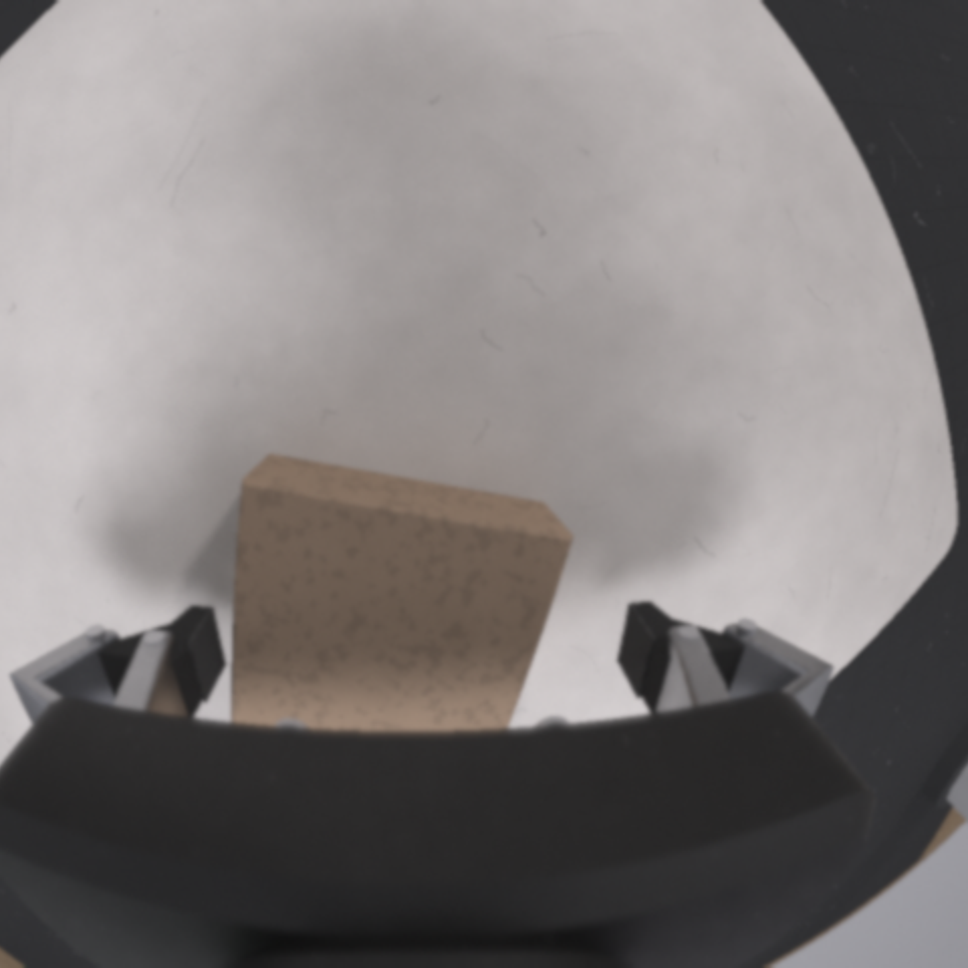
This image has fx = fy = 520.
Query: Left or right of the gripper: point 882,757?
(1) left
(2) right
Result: 2
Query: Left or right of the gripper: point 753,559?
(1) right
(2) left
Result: 1
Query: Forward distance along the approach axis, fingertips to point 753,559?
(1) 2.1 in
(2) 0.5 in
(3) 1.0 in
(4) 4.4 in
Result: 3
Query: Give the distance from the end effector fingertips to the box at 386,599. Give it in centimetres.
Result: 1.6 cm.
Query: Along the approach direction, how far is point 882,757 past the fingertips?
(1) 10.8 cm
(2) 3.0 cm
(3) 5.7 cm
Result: 2
